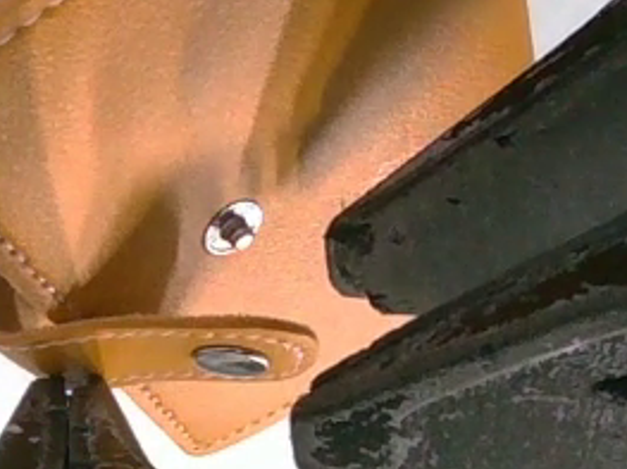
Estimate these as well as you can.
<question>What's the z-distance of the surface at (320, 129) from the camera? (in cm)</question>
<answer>13.2 cm</answer>
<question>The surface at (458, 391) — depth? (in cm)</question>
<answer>10.1 cm</answer>
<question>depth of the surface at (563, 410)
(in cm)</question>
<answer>10.0 cm</answer>
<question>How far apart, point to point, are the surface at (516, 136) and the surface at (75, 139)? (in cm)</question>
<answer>4.7 cm</answer>
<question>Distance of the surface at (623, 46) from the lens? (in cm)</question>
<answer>11.0 cm</answer>
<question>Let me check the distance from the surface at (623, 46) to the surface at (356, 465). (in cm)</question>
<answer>5.0 cm</answer>
